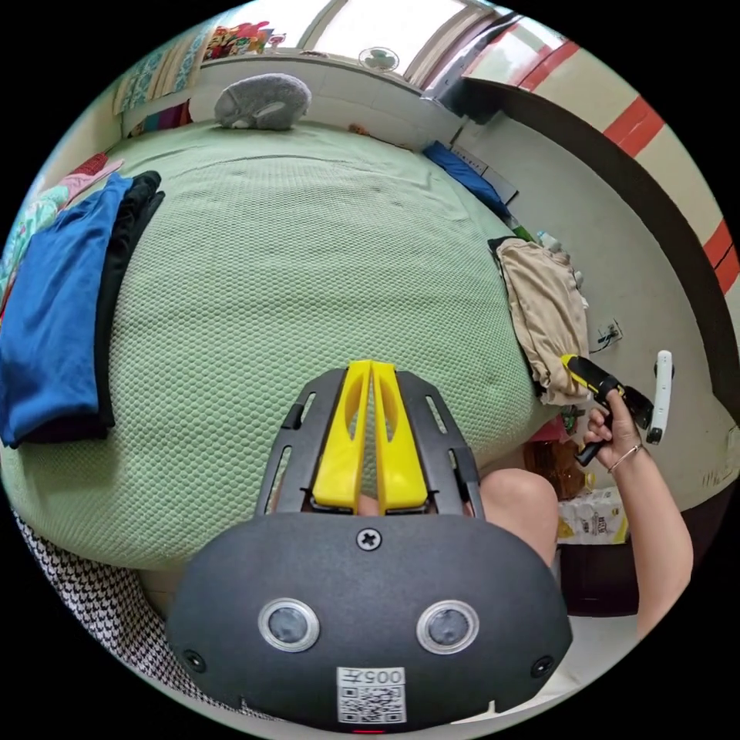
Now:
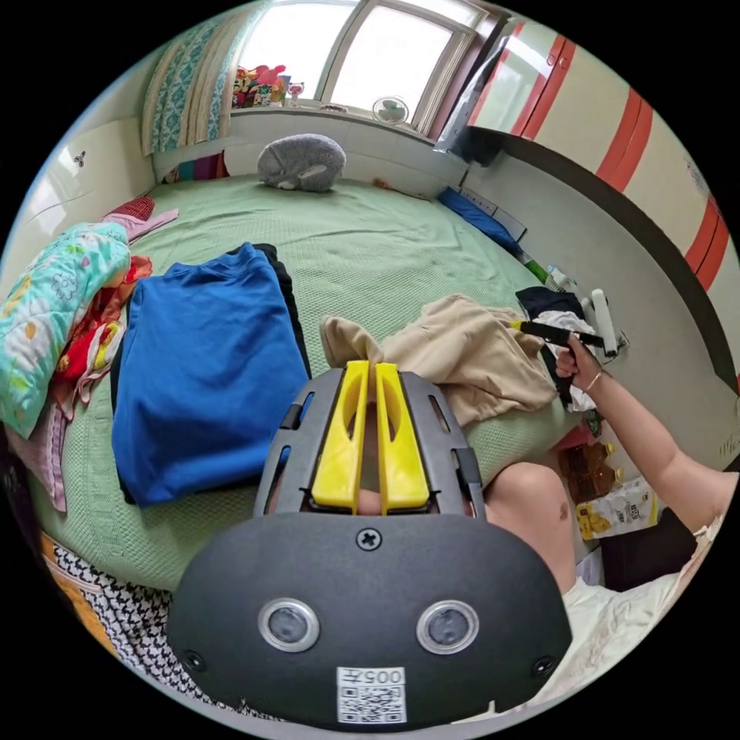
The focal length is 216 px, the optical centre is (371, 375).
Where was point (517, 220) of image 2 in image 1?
[509, 181]
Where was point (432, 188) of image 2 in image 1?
[418, 140]
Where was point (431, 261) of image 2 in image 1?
[373, 187]
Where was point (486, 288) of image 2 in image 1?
[446, 226]
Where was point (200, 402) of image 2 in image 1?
out of view
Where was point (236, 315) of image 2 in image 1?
out of view
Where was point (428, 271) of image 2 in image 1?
[364, 195]
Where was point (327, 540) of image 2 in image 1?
on the gripper
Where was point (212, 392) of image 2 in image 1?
out of view
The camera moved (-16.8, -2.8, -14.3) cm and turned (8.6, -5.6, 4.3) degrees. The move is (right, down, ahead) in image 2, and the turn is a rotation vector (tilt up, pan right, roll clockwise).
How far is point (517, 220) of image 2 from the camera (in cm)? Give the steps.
In image 1: (509, 181)
Lens distortion: too large to triangulate
Estimated depth ≈ 103.3 cm
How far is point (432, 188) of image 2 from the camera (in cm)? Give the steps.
In image 1: (418, 140)
Lens distortion: too large to triangulate
Estimated depth ≈ 124.0 cm
